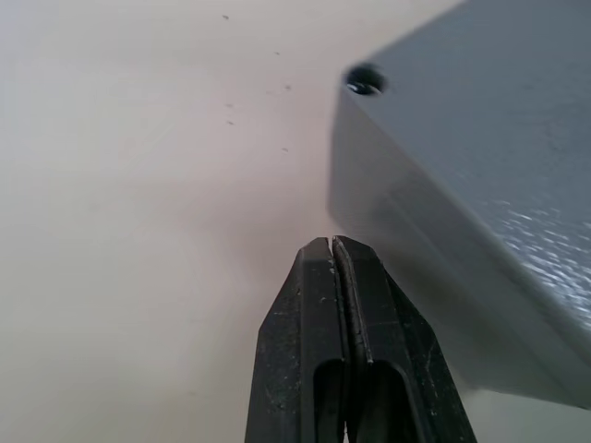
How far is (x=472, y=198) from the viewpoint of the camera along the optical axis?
6.1 centimetres

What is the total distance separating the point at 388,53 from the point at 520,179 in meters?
0.04

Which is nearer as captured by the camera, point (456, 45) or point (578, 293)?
point (578, 293)

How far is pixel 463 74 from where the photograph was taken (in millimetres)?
72

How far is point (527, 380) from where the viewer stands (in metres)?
0.07

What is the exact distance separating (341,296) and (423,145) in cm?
3.2

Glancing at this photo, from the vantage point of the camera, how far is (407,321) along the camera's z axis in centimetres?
6.6

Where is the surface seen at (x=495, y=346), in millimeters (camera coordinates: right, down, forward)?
(40, 25, 72)

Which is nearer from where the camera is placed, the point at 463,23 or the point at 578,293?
the point at 578,293

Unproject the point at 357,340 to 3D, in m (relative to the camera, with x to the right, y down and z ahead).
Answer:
(0.010, 0.020, 0.061)

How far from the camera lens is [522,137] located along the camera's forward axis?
0.218 feet

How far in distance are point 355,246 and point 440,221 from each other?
21 mm

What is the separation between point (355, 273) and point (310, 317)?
1.5 centimetres

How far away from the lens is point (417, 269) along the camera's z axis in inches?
2.97

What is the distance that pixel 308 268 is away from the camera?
0.245ft

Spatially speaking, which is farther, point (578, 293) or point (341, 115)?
point (341, 115)

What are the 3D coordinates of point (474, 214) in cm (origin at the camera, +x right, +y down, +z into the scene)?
(3.0, -0.1, 6.0)

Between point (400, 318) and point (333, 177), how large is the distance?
4.2 cm

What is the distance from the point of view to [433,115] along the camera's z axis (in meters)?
0.07

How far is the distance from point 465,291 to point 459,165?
0.02 metres

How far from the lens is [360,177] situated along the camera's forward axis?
0.262ft
